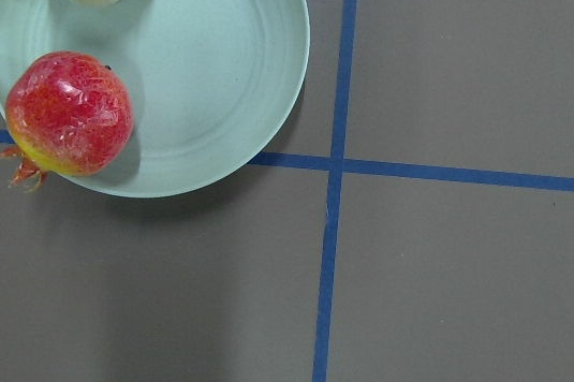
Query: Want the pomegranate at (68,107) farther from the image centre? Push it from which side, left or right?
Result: right
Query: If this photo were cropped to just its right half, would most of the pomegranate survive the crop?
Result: no
